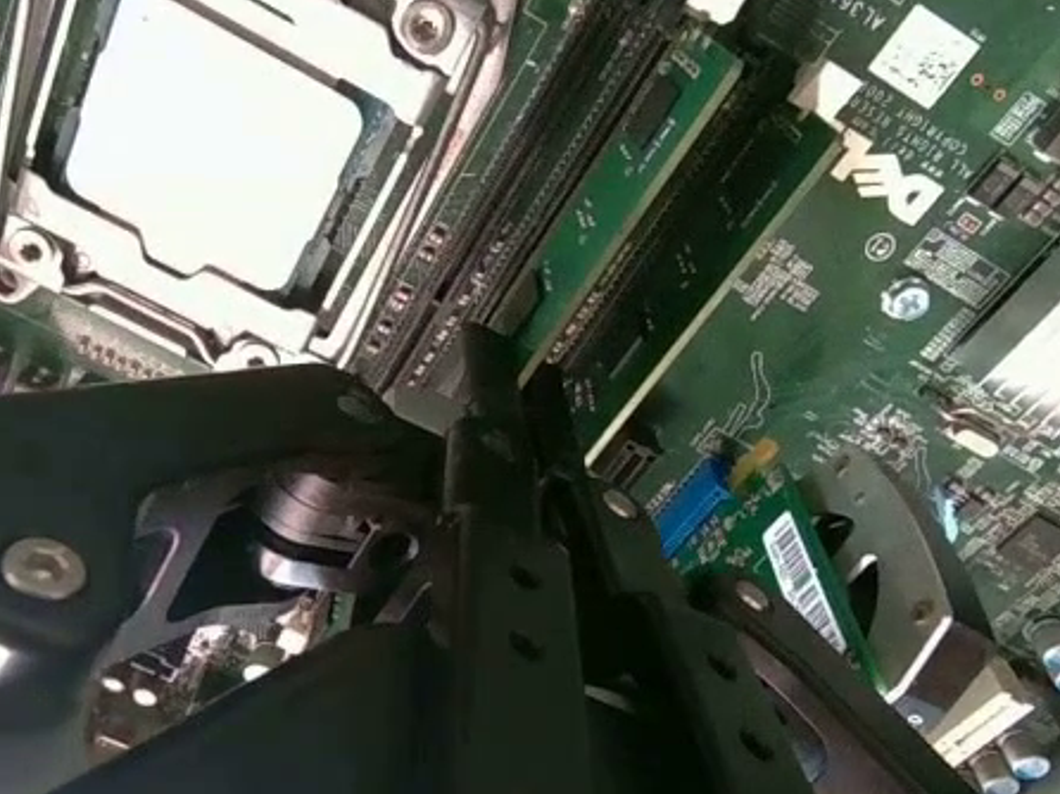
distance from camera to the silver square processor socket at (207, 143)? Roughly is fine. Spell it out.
one hundred fifty-nine millimetres
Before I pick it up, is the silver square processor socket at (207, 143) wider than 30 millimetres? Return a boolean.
true
